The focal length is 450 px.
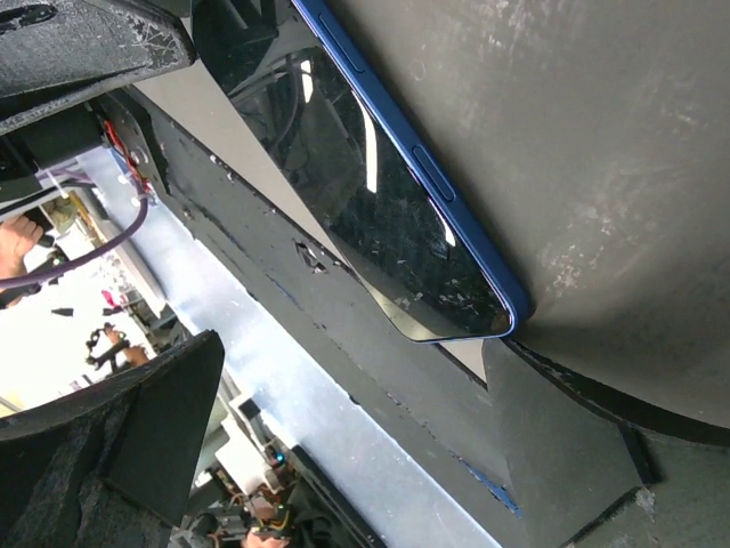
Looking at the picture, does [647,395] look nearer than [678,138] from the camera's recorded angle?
No

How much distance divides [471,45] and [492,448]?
0.16 m

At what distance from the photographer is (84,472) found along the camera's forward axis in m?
0.07

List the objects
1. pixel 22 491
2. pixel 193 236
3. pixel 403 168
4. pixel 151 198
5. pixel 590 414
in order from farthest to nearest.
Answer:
pixel 151 198, pixel 193 236, pixel 403 168, pixel 590 414, pixel 22 491

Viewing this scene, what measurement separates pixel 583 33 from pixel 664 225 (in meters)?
0.04

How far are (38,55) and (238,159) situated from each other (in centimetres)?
10.2

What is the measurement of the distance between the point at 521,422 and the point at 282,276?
180mm

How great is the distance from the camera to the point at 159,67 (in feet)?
0.45

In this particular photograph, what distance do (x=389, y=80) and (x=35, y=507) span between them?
0.378 feet

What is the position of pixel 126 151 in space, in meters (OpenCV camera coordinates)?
(-0.192, -0.101, 0.356)

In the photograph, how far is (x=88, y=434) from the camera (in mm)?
74

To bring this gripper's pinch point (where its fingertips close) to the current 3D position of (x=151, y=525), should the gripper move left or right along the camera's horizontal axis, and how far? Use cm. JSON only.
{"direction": "left", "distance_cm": 4.3}

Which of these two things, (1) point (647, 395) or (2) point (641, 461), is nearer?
(2) point (641, 461)

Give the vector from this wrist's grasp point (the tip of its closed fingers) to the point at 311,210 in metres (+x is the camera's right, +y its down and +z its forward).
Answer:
(-0.017, -0.046, 0.024)

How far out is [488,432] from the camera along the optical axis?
18.5 cm

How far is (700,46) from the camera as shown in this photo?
6.7 cm

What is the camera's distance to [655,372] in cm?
10.8

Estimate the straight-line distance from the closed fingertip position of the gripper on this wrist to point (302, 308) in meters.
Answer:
0.12

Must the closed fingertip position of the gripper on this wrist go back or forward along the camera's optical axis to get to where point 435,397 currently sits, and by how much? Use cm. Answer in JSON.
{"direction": "forward", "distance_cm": 5.5}

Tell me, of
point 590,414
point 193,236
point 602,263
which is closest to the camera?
point 590,414

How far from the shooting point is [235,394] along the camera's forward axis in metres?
0.75

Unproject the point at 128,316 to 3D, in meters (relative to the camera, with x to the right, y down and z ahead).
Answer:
(-1.516, 0.250, 2.846)

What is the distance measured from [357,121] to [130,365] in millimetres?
3126

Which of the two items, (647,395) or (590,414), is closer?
(590,414)

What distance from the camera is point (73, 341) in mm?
2897

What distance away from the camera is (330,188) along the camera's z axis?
155 millimetres

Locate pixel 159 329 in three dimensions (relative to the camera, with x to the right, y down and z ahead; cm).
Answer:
(-134.0, 33.6, 289.7)
